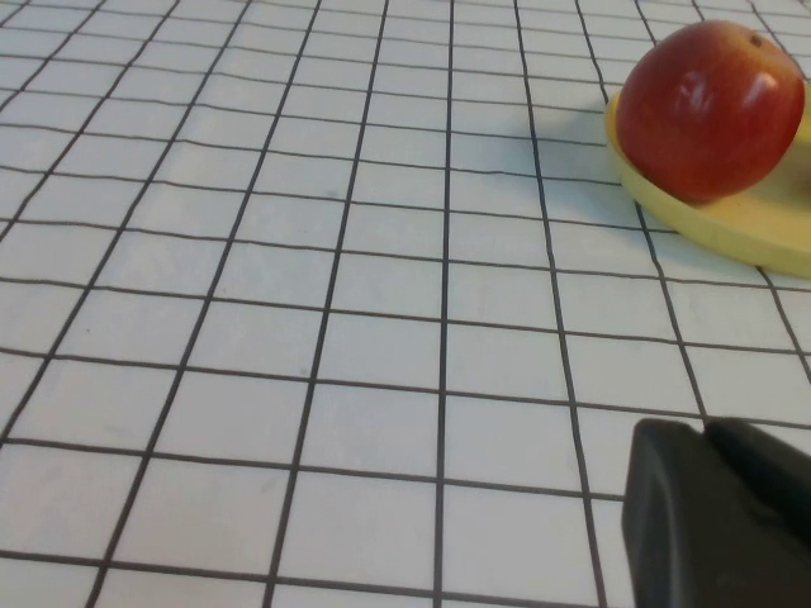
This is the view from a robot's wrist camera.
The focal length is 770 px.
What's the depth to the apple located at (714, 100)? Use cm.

35 cm

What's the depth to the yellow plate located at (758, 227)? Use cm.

38 cm

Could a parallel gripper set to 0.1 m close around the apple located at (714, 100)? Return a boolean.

true

